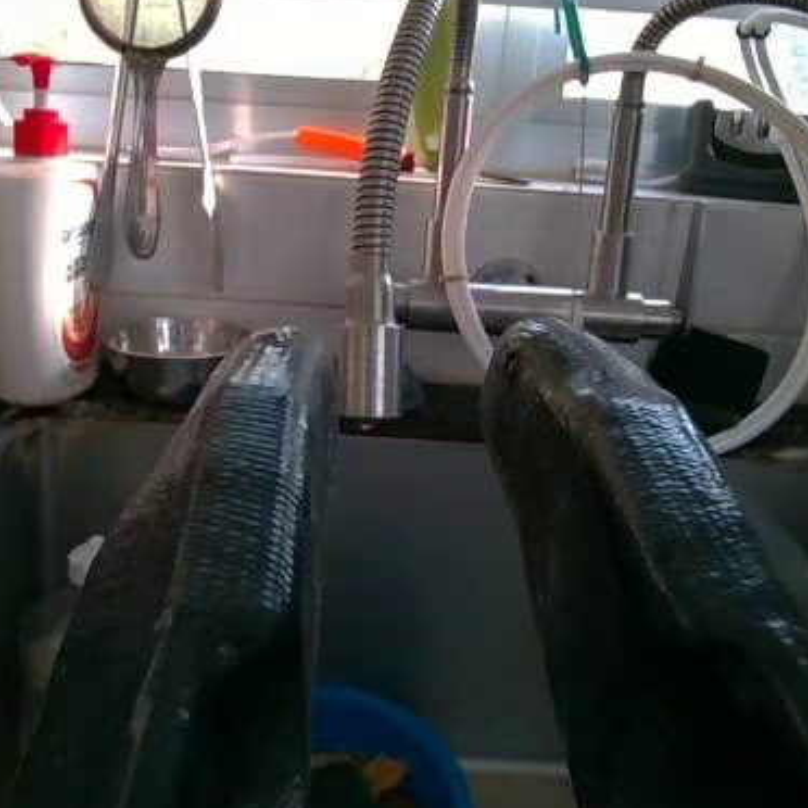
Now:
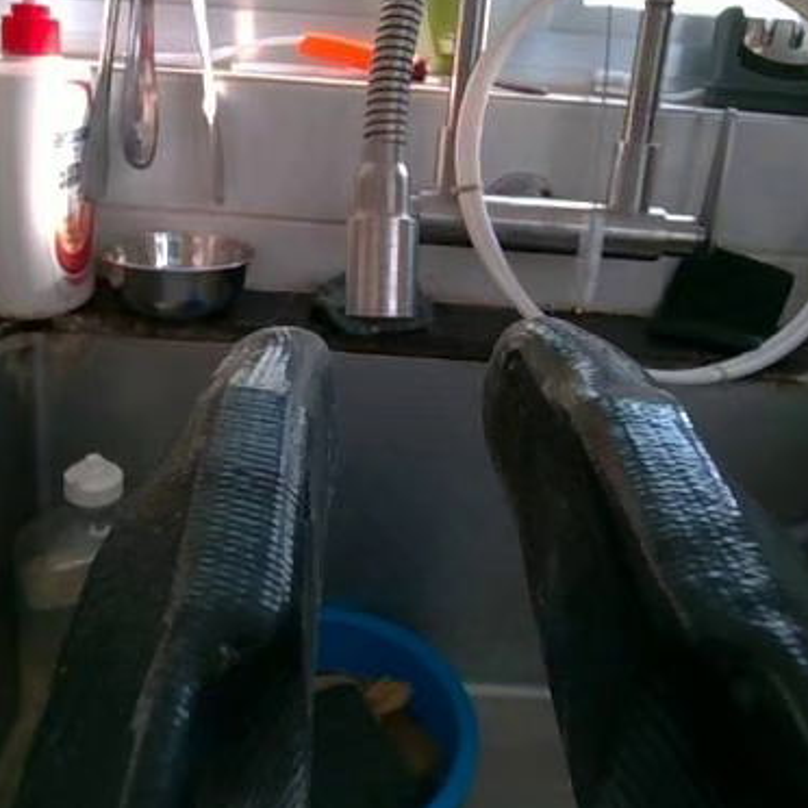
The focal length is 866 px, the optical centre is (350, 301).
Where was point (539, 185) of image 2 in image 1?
[523, 271]
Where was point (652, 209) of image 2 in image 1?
[630, 294]
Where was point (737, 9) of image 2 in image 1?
[707, 102]
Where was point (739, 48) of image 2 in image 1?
[710, 138]
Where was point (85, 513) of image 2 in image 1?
hidden
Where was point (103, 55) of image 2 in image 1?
[108, 153]
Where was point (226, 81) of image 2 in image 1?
[225, 174]
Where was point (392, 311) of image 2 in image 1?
[380, 410]
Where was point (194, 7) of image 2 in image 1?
[194, 103]
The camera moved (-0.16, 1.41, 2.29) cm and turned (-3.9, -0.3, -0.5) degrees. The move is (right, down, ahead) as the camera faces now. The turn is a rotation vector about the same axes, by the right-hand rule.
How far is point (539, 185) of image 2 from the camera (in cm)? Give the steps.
In image 1: (523, 271)
Lens distortion: small
Without the rotation = (523, 271) rotated by (3.9, 0.3, 0.5) degrees = (529, 213)
Shift in y = 213 - 185 = 28 px
Pixels from centre = 213 - 301 = -88 px
Depth = (focal length * move down - pixels from centre * move ahead) / shift = (866 * 1.41 - (-88) * 2.29) / 28 = (1221.06 - (-201.52)) / 28 = 1422.58 / 28 = 50.8 cm
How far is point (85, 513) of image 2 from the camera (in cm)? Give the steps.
In image 1: hidden, so can't triangulate
Estimated depth ~ 43.8 cm
